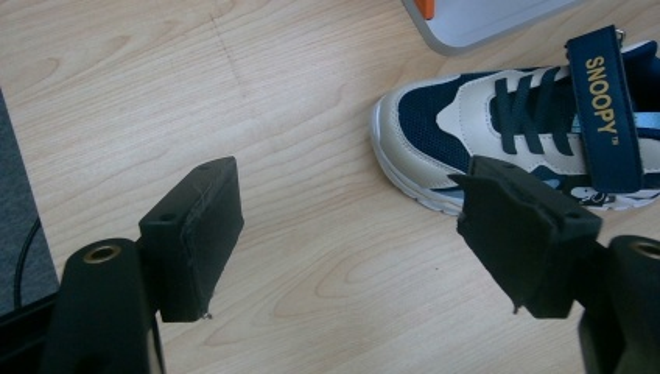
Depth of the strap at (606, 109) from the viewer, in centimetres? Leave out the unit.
16.5

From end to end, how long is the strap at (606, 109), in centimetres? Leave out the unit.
8.3

